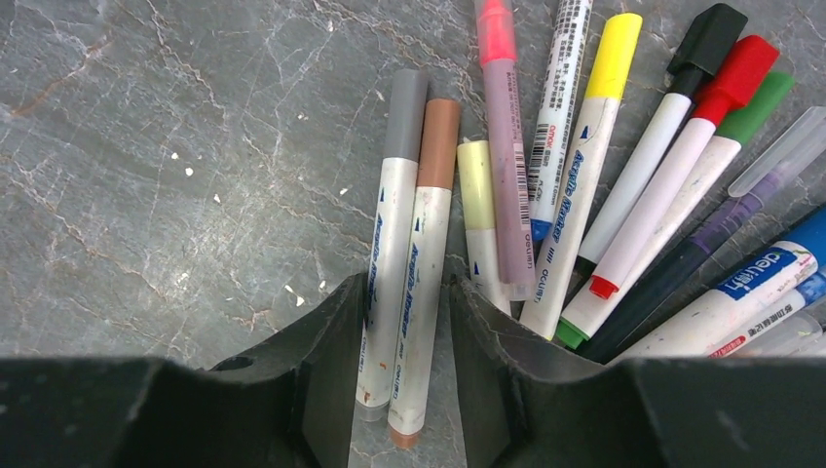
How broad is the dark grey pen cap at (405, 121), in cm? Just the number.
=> 1.2
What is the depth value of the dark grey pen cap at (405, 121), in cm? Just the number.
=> 14.2
